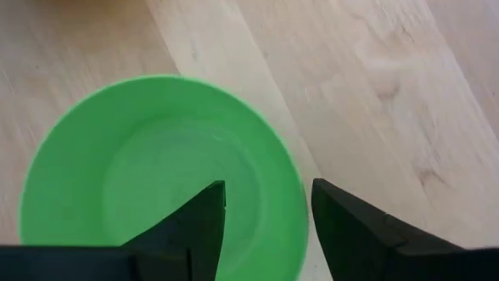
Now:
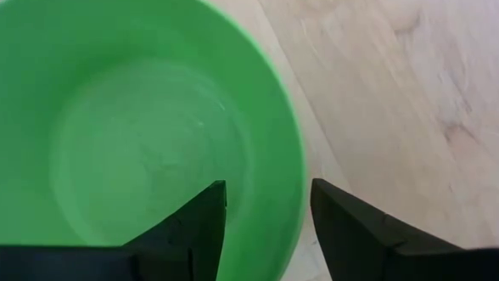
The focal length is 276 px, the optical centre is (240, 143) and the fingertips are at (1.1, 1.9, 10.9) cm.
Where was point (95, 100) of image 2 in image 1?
[138, 147]
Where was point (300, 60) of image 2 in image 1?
[303, 118]
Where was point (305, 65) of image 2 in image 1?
[307, 122]
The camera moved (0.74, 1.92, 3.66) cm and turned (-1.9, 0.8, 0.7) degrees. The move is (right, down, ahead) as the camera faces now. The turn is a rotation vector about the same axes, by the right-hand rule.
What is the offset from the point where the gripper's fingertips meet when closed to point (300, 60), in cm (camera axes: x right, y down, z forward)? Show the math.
Match in image 1: (303, 118)
Lens distortion: small
With the camera's turn undone = (303, 118) rotated by (1.9, -0.8, -0.7) degrees = (299, 108)
Disparity in y = 108 − 60 = 48 px
Pixels from centre = 108 − 143 = -35 px
Depth = (focal length × move down − pixels from centre × move ahead) ÷ disparity = (276 × 1.92 − (-35) × 3.66) ÷ 48 = (529.92 − (-128.1)) ÷ 48 = 658.02 ÷ 48 = 13.7 cm
Right of the camera = (x − centre x) × depth ÷ focal length = (300 − 240) × 13.7 ÷ 276 = 3.0 cm
Down from the camera = (y − centre y) × depth ÷ focal length = (60 − 143) × 13.7 ÷ 276 = -4.1 cm
From the fingertips = (right, down, depth) − fingertips = (3.0, -4.1, 13.7) − (1.1, 1.9, 10.9) = (1.9, -6.0, 2.8) cm
If I closed now, would that point be between the fingertips? no
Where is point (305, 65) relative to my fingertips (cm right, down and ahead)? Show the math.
Match in image 1: (307, 122)
Lens distortion: small
With the camera's turn undone = (307, 122) rotated by (1.9, -0.8, -0.7) degrees = (303, 112)
Disparity in y = 112 − 65 = 47 px
Pixels from centre = 112 − 143 = -31 px
Depth = (focal length × move down − pixels from centre × move ahead) ÷ disparity = (276 × 1.92 − (-31) × 3.66) ÷ 47 = (529.92 − (-113.46)) ÷ 47 = 643.38 ÷ 47 = 13.7 cm
Right of the camera = (x − centre x) × depth ÷ focal length = (305 − 240) × 13.7 ÷ 276 = 3.2 cm
Down from the camera = (y − centre y) × depth ÷ focal length = (65 − 143) × 13.7 ÷ 276 = -3.9 cm
From the fingertips = (right, down, depth) − fingertips = (3.2, -3.9, 13.7) − (1.1, 1.9, 10.9) = (2.1, -5.8, 2.8) cm
If I closed now, would that point be between the fingertips? no
